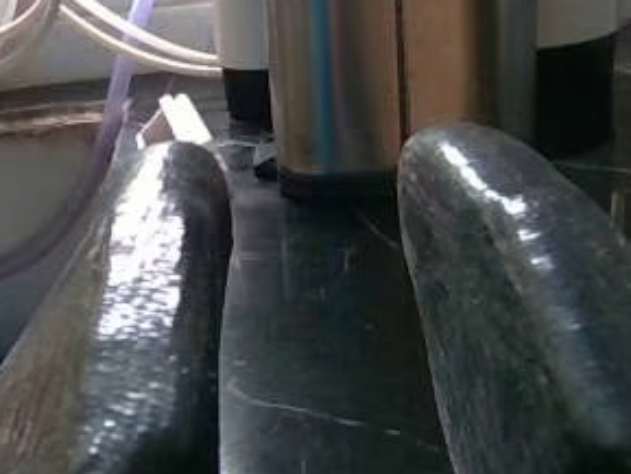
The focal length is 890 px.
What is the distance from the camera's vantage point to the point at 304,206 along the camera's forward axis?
35.1 centimetres

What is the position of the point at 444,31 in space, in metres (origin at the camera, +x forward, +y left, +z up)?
(0.328, -0.047, 0.076)

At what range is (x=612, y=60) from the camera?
0.481 meters

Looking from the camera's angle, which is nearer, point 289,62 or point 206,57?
point 289,62

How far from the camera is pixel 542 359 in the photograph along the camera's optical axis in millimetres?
66

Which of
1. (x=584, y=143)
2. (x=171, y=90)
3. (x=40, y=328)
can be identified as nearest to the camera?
(x=40, y=328)

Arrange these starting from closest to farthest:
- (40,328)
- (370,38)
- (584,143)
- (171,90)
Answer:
(40,328), (370,38), (584,143), (171,90)

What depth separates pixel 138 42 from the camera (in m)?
0.494

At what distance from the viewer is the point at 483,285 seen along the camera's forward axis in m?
0.075

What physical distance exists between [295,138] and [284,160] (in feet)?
0.042

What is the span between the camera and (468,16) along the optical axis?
0.327 m

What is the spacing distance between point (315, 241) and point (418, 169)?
0.230 m

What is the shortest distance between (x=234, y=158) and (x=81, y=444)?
0.348 metres

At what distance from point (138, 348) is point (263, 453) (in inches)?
6.27

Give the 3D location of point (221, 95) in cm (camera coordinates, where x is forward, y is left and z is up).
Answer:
(48.1, 5.3, 8.0)

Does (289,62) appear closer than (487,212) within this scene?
No

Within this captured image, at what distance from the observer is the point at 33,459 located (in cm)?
5.5

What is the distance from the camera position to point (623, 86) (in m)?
0.452

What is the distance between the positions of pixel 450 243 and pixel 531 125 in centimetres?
29.1

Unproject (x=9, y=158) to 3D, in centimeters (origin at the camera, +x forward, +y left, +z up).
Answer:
(52.1, 19.1, 4.9)

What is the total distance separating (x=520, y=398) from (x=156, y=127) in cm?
37.3

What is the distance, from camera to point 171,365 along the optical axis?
0.060 metres
